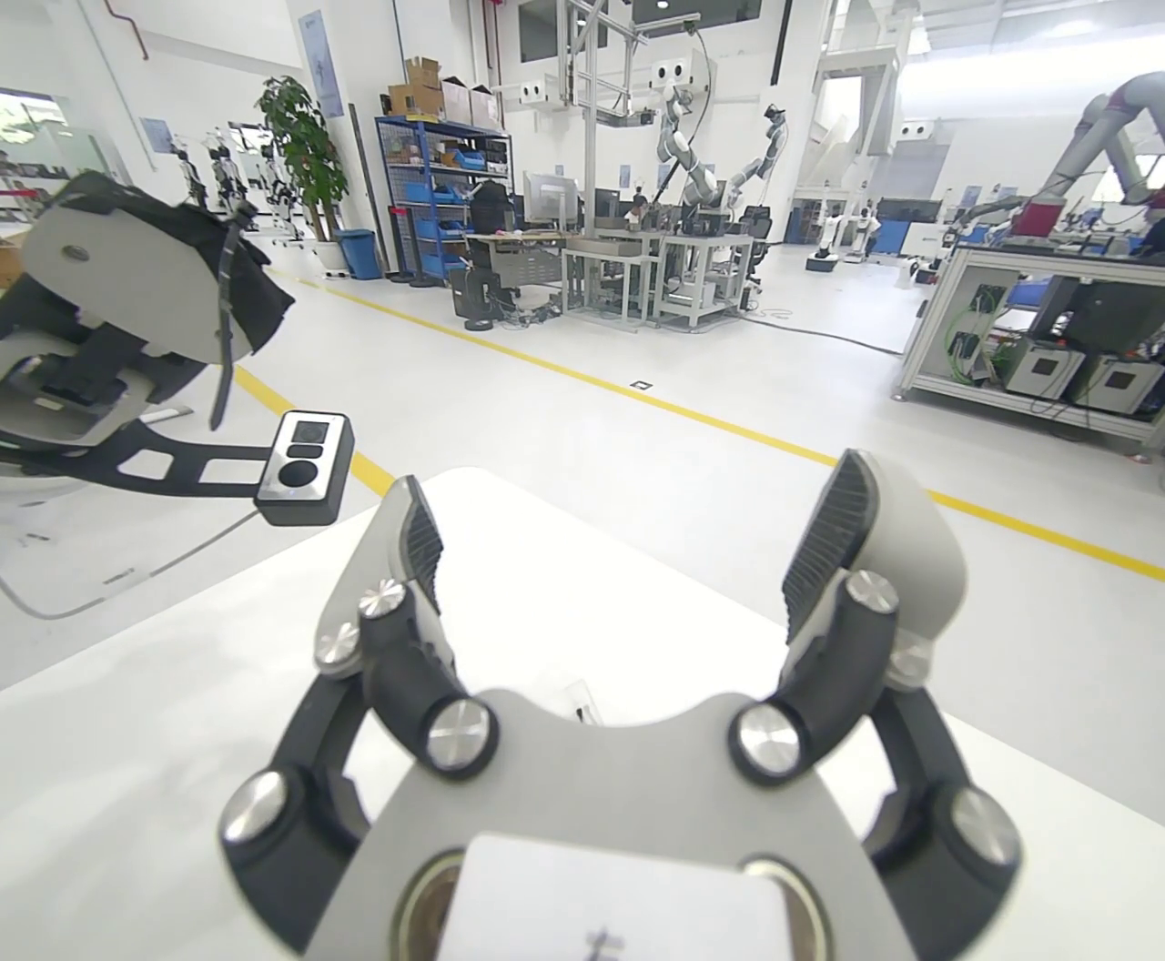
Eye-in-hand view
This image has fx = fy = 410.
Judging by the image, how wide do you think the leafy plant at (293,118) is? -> ~0.53 m.
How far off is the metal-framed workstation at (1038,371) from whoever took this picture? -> ~2.29 m.
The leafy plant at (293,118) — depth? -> ~4.12 m.
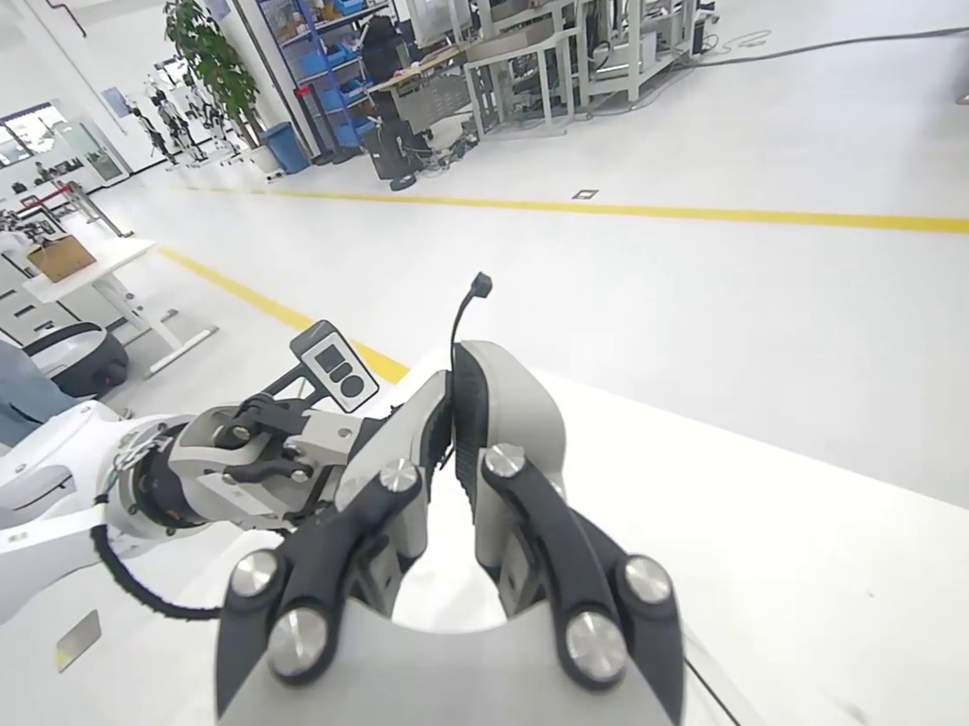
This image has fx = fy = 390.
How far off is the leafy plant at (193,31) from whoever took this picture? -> ~4.18 m.
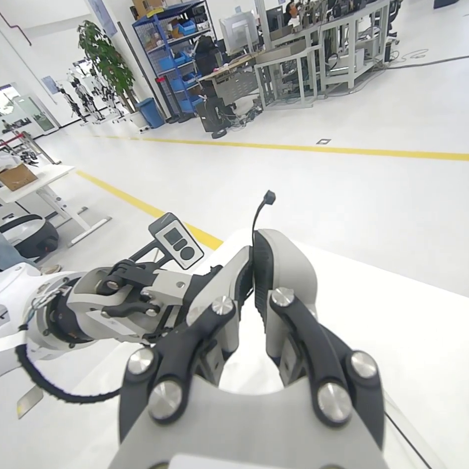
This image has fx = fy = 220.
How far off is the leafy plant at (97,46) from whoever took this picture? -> ~4.06 m.
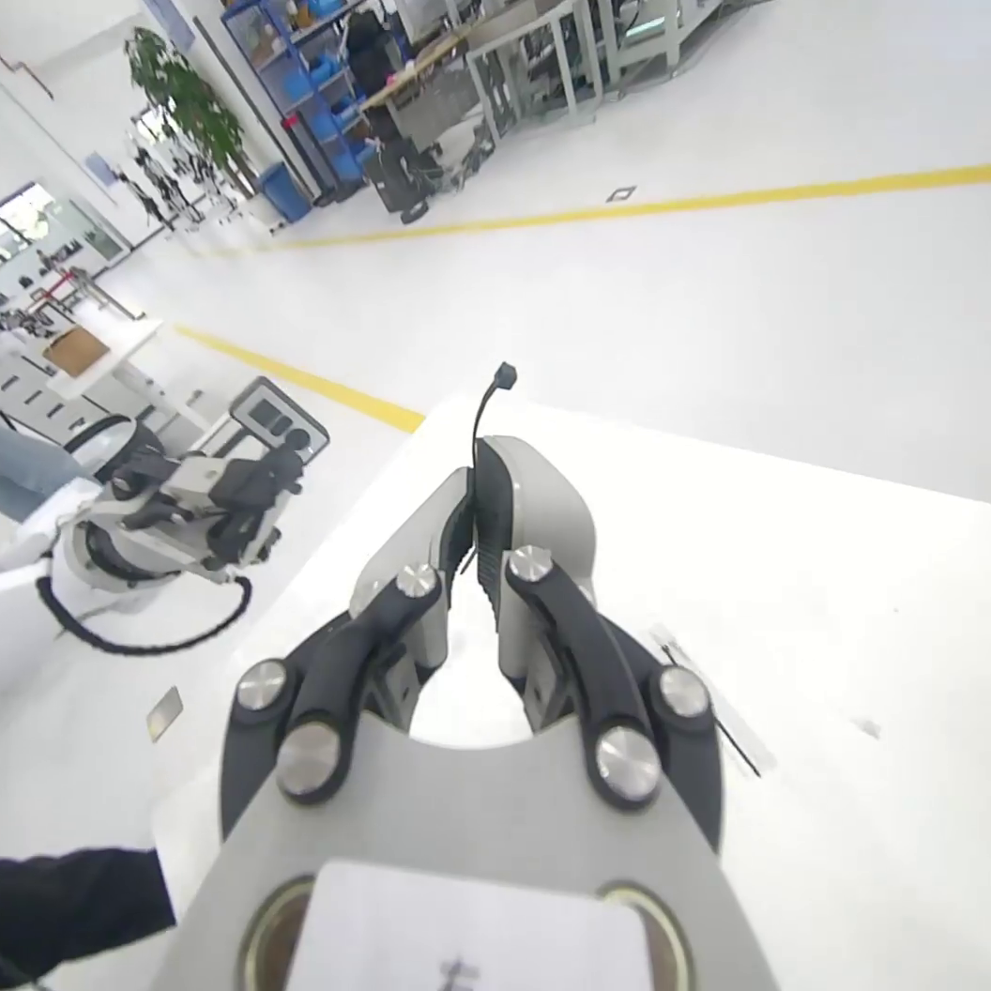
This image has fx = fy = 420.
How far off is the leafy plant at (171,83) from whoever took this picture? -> ~4.00 m.
